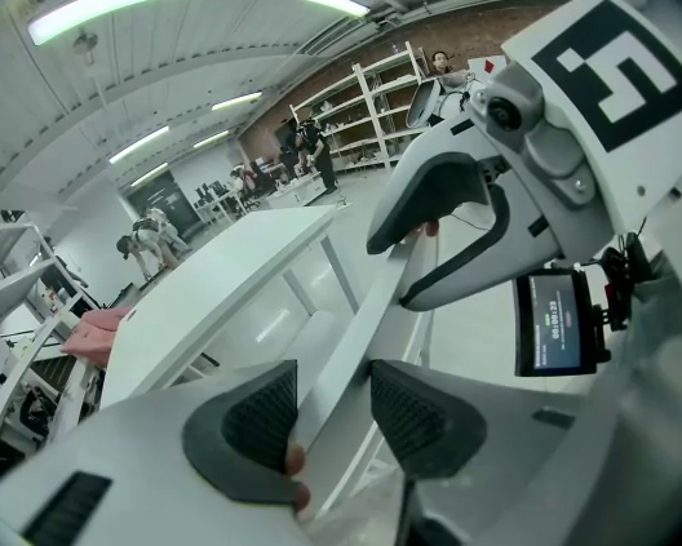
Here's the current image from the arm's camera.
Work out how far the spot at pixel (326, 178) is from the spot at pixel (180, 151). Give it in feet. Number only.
16.2
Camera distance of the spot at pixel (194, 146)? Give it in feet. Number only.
14.3
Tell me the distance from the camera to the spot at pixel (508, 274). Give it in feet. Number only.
0.3
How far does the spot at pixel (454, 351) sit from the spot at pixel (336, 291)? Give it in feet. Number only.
2.9
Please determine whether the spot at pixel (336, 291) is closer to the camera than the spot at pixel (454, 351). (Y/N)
N.
